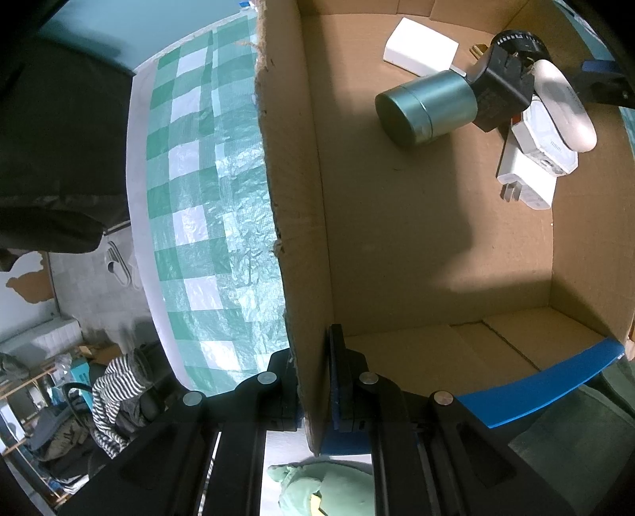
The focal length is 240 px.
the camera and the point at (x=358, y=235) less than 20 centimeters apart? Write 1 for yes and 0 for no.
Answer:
1
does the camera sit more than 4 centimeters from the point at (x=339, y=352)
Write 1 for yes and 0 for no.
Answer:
1
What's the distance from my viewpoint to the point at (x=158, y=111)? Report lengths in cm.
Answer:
17.2
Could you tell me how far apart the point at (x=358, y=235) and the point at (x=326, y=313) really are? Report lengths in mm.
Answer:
64
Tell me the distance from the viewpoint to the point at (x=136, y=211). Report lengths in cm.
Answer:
19.1
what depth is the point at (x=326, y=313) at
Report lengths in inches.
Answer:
5.4
